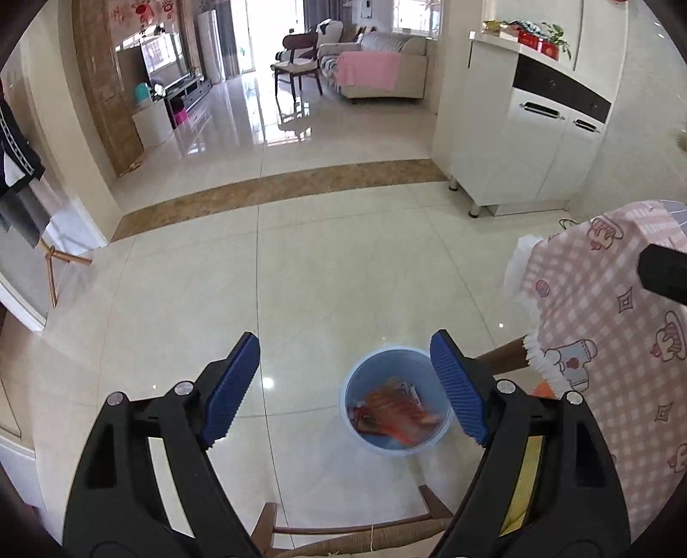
Checking: how far is the point at [406, 72] from my camera right now, in millimetres? Answer: approximately 1950 millimeters
Estimate depth: the point at [424, 144]. In millimetres, please. Answer: approximately 1641 millimeters
Please tell me the depth of the point at [538, 332] as seen from the camera. In millimetres, please. Answer: approximately 276 millimeters
Taking depth into account, what's the distance between the point at [372, 364] and the point at [424, 144], in millimetres? Answer: approximately 1586 millimeters
